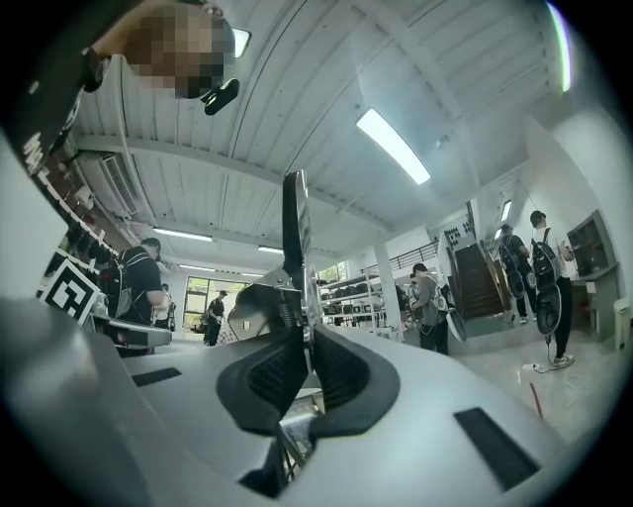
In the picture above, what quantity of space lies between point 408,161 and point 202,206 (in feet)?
10.252

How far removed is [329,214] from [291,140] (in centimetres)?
156.7

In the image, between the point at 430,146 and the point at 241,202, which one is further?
the point at 241,202

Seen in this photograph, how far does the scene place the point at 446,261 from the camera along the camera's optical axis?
13.364 ft

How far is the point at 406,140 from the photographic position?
1397mm

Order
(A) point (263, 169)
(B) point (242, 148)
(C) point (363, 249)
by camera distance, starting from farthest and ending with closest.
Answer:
(C) point (363, 249) → (A) point (263, 169) → (B) point (242, 148)

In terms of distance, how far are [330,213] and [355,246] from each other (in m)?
1.666

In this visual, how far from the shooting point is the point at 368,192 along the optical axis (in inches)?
89.74

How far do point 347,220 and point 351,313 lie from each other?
2.091 metres

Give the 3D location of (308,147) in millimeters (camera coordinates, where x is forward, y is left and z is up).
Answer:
(1534, 69, 1202)

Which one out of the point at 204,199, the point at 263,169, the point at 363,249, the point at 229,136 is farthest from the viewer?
the point at 363,249

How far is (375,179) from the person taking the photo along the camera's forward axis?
2028 millimetres

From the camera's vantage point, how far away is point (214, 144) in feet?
4.311

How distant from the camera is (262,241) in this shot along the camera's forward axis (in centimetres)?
346.1

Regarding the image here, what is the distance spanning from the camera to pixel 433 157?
5.147ft

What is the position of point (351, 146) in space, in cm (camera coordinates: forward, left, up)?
(153.5, -44.6, 123.9)

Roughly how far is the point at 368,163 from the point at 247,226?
2504 millimetres

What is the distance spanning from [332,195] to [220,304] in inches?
145.17

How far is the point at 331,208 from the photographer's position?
2313 mm

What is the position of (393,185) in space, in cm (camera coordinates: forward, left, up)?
(212.8, -127.1, 104.1)

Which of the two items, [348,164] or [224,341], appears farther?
[224,341]

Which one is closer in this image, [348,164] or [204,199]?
[348,164]

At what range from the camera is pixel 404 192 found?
226.3 centimetres
